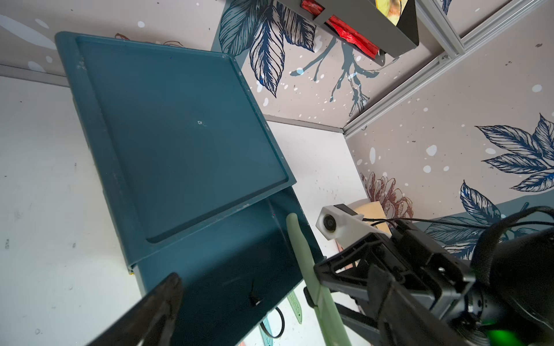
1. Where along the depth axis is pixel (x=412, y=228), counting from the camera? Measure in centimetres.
It's about 17.5 centimetres away.
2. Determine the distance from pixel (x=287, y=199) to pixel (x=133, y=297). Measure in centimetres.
Around 27.3 centimetres.
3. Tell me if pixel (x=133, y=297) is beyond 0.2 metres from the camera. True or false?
True
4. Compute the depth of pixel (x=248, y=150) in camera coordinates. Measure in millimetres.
Approximately 239 millimetres.
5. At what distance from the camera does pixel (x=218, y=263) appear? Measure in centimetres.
23.3 centimetres from the camera.
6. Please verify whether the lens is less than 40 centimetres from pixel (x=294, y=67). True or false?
False
